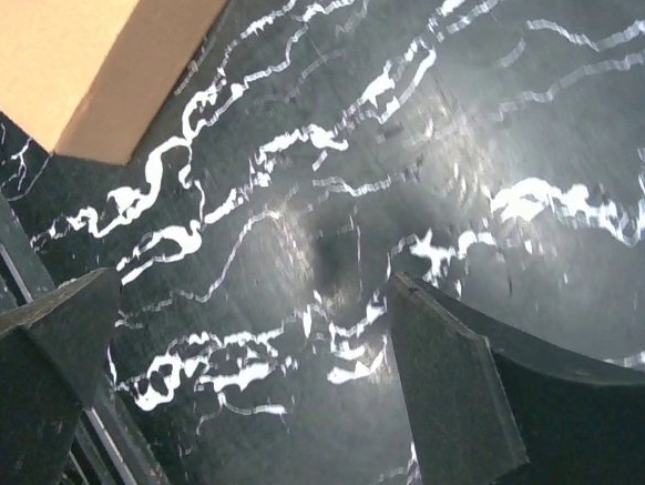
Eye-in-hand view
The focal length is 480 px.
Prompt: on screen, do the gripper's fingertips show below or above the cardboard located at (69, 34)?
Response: Below

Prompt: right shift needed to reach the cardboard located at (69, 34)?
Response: No

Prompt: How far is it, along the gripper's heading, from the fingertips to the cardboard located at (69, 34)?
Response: Approx. 14.1cm

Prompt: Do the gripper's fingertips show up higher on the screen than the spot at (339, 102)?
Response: No

